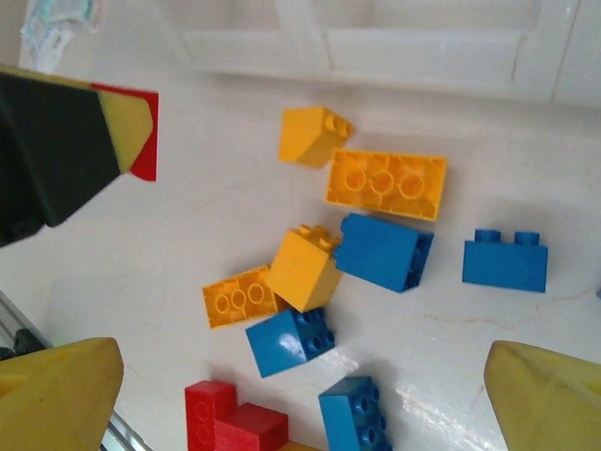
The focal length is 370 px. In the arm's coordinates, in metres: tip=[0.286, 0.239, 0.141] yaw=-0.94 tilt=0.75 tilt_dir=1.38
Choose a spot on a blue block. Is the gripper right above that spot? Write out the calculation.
Blue block: at (493, 263)
Spot straight below the gripper: (429, 298)
Error right in the picture: about 0.035 m
Error up in the picture: about 0.020 m
Picture right, in the arm's axes = (cos(yaw), sin(yaw)) = (cos(-0.94), sin(-0.94)) = (0.590, -0.808)
Picture up, in the arm's axes = (-sin(yaw), cos(yaw)) = (0.808, 0.590)
Move = error right * picture right + error up * picture up = 0.035 * (0.590, -0.808) + 0.020 * (0.808, 0.590) = (0.037, -0.016) m
New position = tip + move = (0.286, 0.239) + (0.037, -0.016) = (0.323, 0.223) m
Length of the move = sqrt(0.037^2 + (-0.016)^2) = 0.040 m
Lined up (within 0.02 m)? 0.040 >= 0.02, so no
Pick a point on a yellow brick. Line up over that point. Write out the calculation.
Yellow brick: at (303, 274)
Spot straight below the gripper: (429, 298)
Error right in the picture: about -0.062 m
Error up in the picture: about 0.012 m
Picture right, in the arm's axes = (cos(yaw), sin(yaw)) = (cos(-0.94), sin(-0.94)) = (0.590, -0.808)
Picture up, in the arm's axes = (-sin(yaw), cos(yaw)) = (0.808, 0.590)
Move = error right * picture right + error up * picture up = -0.062 * (0.590, -0.808) + 0.012 * (0.808, 0.590) = (-0.027, 0.057) m
New position = tip + move = (0.286, 0.239) + (-0.027, 0.057) = (0.259, 0.296) m
Length of the move = sqrt((-0.027)^2 + 0.057^2) = 0.063 m
Lined up before moving (within 0.02 m)? 0.063 >= 0.02, so no
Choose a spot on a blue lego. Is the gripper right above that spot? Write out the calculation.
Blue lego: at (293, 337)
Spot straight below the gripper: (429, 298)
Error right in the picture: about -0.069 m
Error up in the picture: about -0.025 m
Picture right, in the arm's axes = (cos(yaw), sin(yaw)) = (cos(-0.94), sin(-0.94)) = (0.590, -0.808)
Picture up, in the arm's axes = (-sin(yaw), cos(yaw)) = (0.808, 0.590)
Move = error right * picture right + error up * picture up = -0.069 * (0.590, -0.808) + (-0.025) * (0.808, 0.590) = (-0.061, 0.041) m
New position = tip + move = (0.286, 0.239) + (-0.061, 0.041) = (0.225, 0.280) m
Length of the move = sqrt((-0.061)^2 + 0.041^2) = 0.073 m
Lined up (within 0.02 m)? 0.073 >= 0.02, so no
